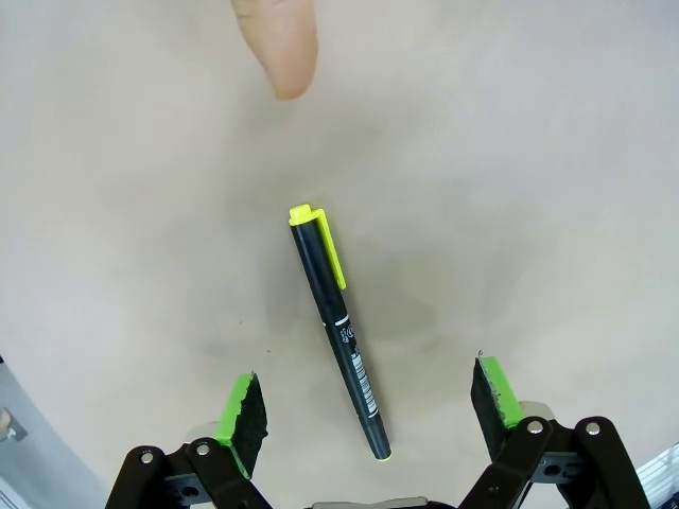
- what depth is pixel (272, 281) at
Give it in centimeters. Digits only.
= 15.8
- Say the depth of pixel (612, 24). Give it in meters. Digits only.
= 0.111
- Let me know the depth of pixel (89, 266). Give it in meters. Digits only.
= 0.162
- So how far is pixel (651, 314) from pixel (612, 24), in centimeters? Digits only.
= 14.3
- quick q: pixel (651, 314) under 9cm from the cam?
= no
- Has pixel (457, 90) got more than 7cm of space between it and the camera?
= yes
